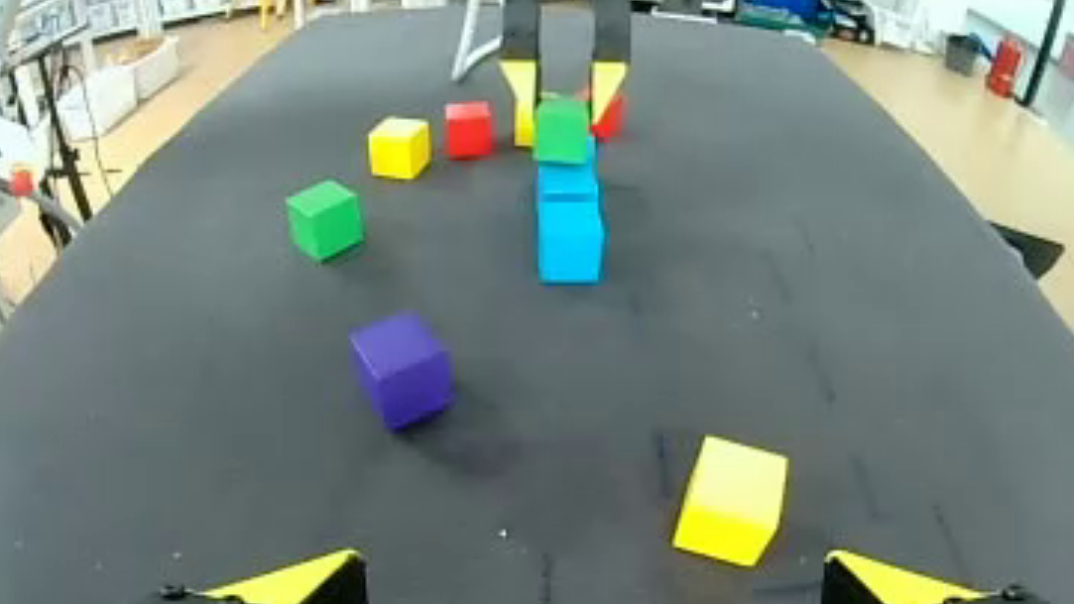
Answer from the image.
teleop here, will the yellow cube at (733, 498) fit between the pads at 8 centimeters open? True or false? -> True
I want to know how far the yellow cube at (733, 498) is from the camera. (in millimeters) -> About 194 millimeters
